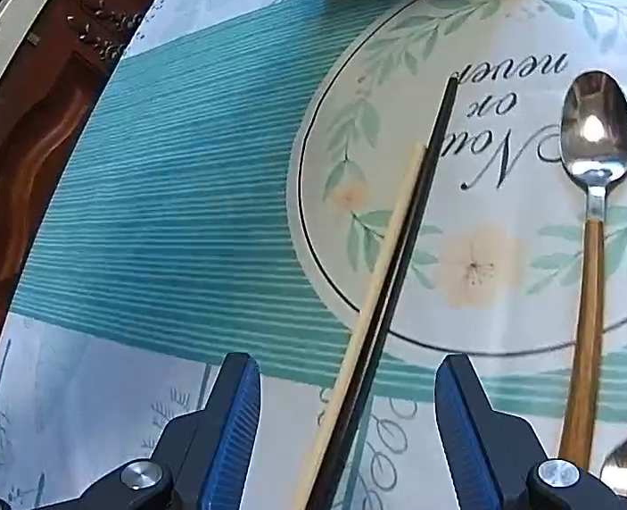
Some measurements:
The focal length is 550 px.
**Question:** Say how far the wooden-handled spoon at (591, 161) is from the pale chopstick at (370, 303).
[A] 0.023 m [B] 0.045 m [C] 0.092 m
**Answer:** [C] 0.092 m

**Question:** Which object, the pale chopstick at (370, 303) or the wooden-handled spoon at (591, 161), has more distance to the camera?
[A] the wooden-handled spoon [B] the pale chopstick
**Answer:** [B] the pale chopstick

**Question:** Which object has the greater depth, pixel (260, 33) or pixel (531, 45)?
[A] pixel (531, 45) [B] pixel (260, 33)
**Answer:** [B] pixel (260, 33)

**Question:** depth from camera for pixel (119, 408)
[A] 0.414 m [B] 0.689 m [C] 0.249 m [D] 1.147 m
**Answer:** [C] 0.249 m

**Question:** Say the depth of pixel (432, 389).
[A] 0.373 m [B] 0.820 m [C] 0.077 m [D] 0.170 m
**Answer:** [D] 0.170 m

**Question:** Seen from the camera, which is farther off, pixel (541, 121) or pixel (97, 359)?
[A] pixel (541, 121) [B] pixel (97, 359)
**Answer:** [B] pixel (97, 359)

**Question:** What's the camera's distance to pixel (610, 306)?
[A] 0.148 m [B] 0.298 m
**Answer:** [A] 0.148 m

